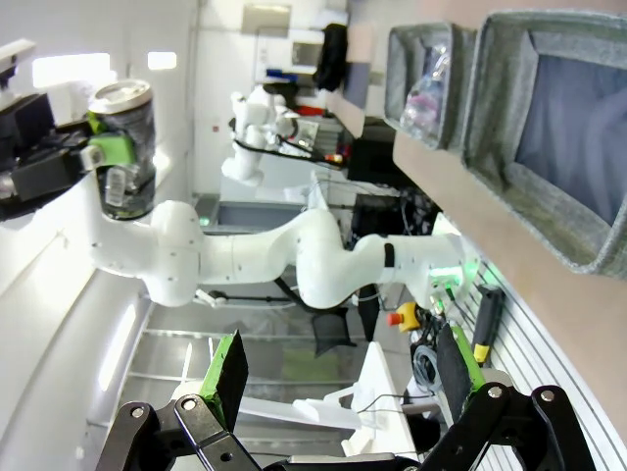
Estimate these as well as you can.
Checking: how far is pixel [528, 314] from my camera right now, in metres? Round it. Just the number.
0.58
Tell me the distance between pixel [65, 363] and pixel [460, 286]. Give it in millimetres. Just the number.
2557
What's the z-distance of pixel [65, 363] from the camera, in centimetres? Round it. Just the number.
203
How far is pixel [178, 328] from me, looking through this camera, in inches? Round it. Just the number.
137
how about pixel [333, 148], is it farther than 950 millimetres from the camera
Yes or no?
Yes
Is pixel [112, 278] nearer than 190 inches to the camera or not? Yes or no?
Yes
